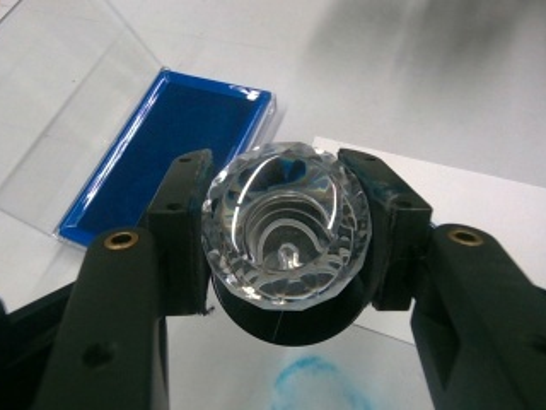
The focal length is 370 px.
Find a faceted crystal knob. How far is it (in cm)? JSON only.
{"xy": [270, 181], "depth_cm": 9.8}
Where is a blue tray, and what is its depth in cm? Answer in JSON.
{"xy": [197, 113], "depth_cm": 24.1}
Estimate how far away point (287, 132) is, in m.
0.243
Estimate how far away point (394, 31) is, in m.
0.271
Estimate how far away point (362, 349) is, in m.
0.179
